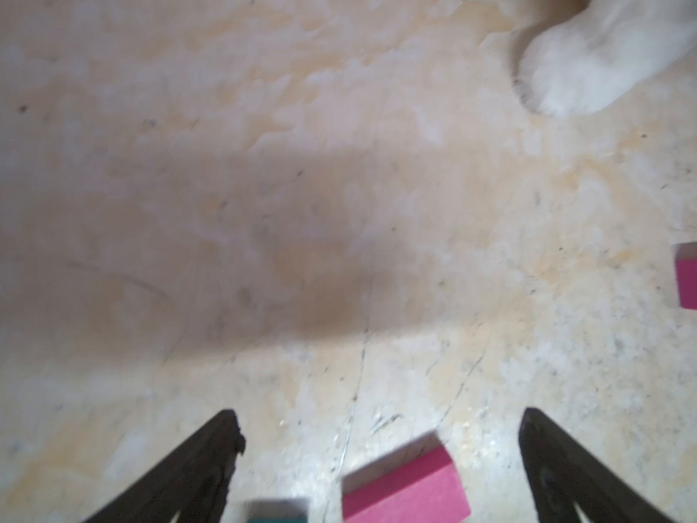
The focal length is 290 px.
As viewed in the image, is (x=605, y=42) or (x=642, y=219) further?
(x=642, y=219)

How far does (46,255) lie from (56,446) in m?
0.083

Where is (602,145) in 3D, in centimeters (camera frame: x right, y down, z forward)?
(16.3, -7.0, 17.2)

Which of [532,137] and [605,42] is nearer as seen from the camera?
[605,42]

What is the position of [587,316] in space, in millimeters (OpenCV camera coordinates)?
(147, 32, 167)

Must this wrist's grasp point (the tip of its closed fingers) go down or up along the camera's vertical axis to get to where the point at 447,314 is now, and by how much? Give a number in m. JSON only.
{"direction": "up", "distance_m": 0.021}

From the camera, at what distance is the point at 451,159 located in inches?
6.55

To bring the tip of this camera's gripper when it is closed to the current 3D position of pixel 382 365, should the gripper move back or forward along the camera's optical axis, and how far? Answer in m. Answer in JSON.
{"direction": "forward", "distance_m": 0.064}

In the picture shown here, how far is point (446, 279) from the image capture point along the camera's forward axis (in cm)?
16.3

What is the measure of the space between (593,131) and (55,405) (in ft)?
1.065

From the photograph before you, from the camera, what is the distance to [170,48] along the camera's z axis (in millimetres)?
161

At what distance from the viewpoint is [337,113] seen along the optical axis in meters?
0.164

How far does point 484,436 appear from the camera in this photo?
0.161 m

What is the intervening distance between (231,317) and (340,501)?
4.19 inches

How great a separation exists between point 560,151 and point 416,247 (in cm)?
11.0

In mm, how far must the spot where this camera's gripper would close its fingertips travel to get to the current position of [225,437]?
46

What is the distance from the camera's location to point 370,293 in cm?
16.1

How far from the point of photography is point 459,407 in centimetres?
16.1

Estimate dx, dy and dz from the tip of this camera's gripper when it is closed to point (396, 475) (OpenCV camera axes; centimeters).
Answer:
(1.6, 5.6, 5.8)

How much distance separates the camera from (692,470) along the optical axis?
167mm

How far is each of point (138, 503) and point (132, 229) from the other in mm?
127

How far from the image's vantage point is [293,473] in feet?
0.508

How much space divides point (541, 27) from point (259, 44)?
6.81 inches

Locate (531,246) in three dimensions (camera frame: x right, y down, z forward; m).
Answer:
(0.111, -0.008, 0.167)
